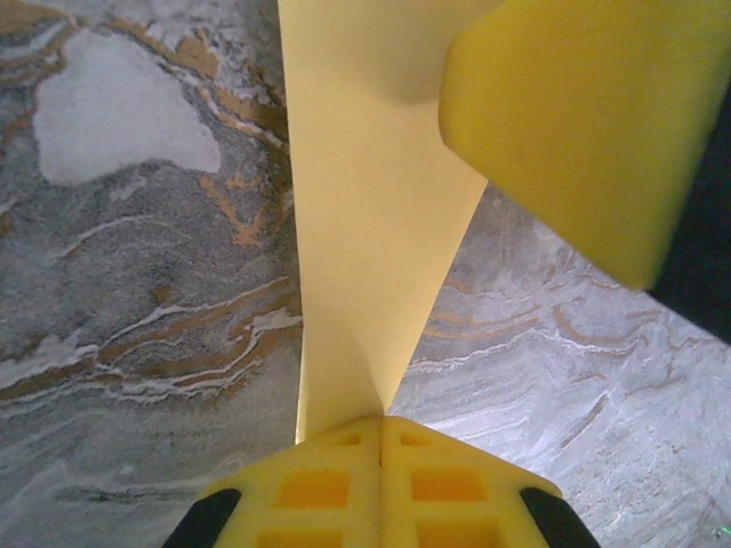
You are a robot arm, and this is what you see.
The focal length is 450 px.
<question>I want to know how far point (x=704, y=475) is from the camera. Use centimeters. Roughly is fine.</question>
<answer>approx. 23 centimetres</answer>
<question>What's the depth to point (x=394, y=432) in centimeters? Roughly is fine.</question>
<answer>approx. 8 centimetres</answer>
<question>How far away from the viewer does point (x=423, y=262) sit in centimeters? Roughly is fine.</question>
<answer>approx. 9 centimetres</answer>
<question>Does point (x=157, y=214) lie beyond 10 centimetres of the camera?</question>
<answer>no</answer>
